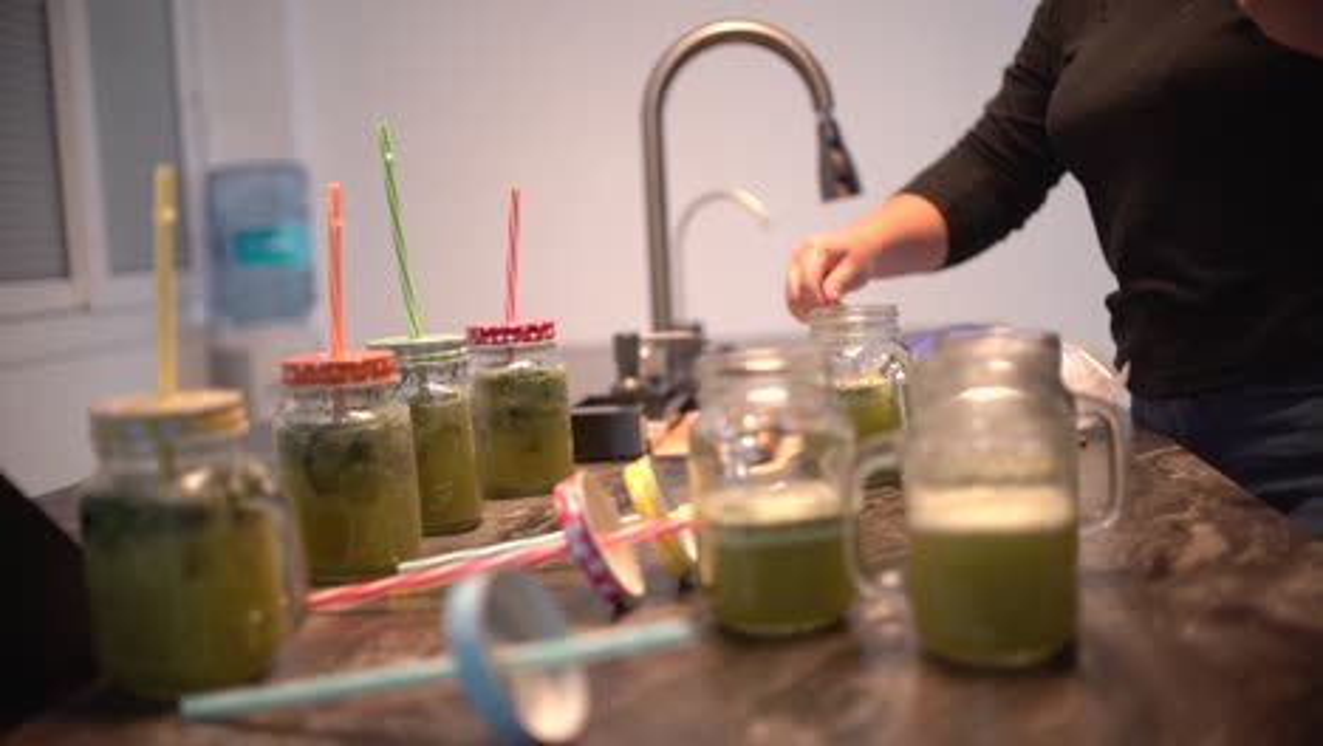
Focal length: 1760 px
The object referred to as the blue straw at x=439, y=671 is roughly 8 inches long.
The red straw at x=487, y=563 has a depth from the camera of 36 inches.
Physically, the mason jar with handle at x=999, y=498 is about 6 inches in length.
